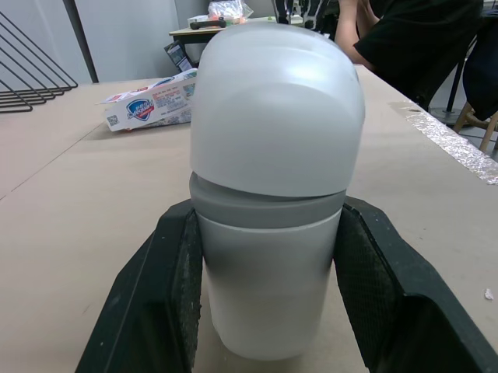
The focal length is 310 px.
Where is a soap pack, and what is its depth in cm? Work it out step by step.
Pixel: (152, 108)
Edges: (148, 86), (162, 125)
Span in pixels = √((162 - 148)² + (125 - 86)²) = 41 px
Physical span ≈ 4.4 cm
Distance from the camera = focal length × physical span / span in pixels = 310 × 4.4 / 41 = 33.3 cm
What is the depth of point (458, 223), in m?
0.18
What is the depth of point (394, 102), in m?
0.39
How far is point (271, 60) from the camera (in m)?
0.07
